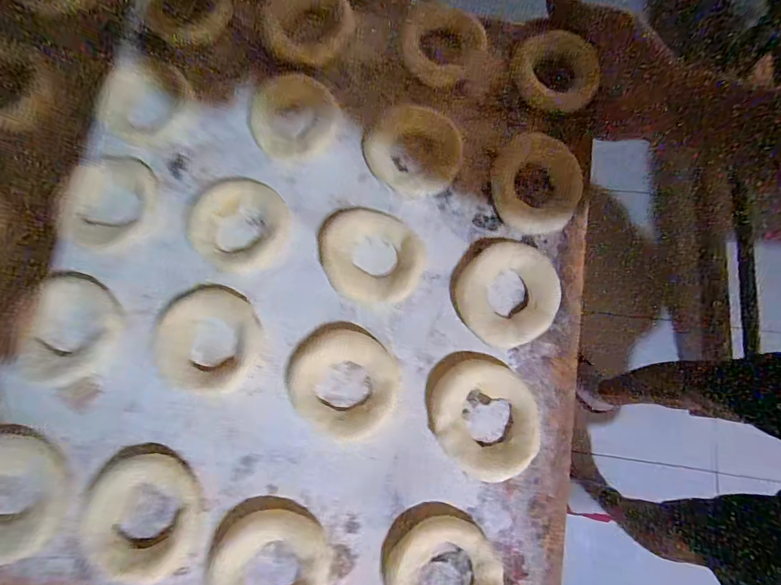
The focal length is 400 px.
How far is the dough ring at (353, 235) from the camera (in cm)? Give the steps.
Endpoints: (318, 255), (425, 255)
Real size ~ 6.8 cm
Size in pixels = 425 - 318 = 107 px
Distance = focal length * real size / size in pixels = 400 * 6.8 / 107 = 25.4 cm
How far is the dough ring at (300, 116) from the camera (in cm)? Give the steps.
Endpoints: (248, 116), (340, 116)
Real size ~ 6.1 cm
Size in pixels = 340 - 248 = 92 px
Distance = focal length * real size / size in pixels = 400 * 6.1 / 92 = 26.5 cm
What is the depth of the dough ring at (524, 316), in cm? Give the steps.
Endpoints: (451, 293), (562, 293)
Real size ~ 6.9 cm
Size in pixels = 562 - 451 = 111 px
Distance = focal length * real size / size in pixels = 400 * 6.9 / 111 = 24.9 cm
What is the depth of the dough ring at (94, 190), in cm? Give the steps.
Endpoints: (61, 202), (157, 202)
Real size ~ 6.2 cm
Size in pixels = 157 - 61 = 96 px
Distance = focal length * real size / size in pixels = 400 * 6.2 / 96 = 25.8 cm
